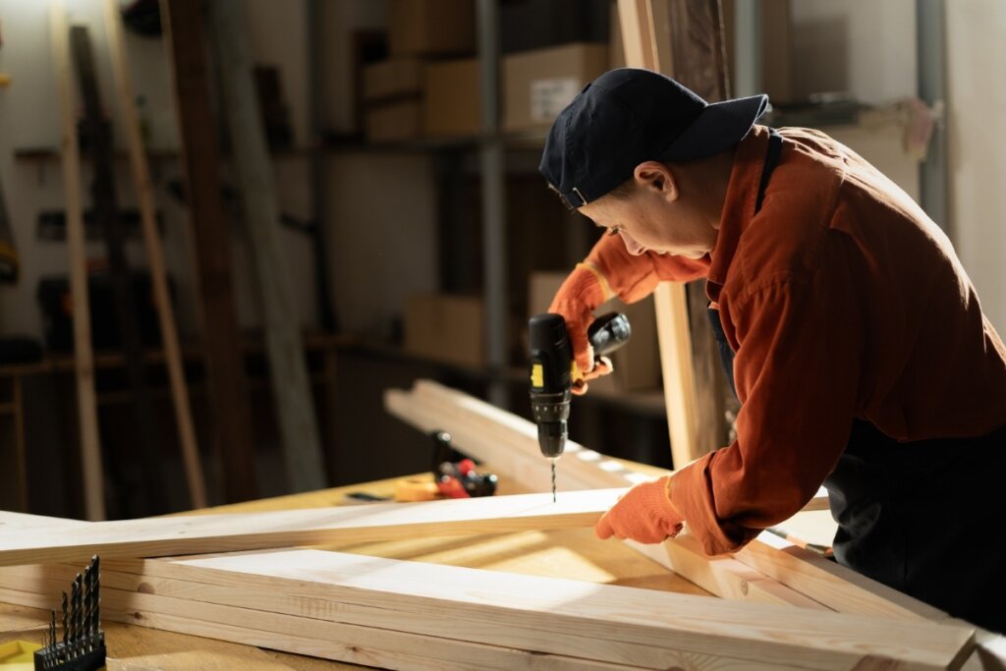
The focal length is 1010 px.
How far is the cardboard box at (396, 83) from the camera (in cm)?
477.3
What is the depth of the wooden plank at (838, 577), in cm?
152.6
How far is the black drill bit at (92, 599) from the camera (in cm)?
142.5
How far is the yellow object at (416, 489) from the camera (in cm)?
224.8
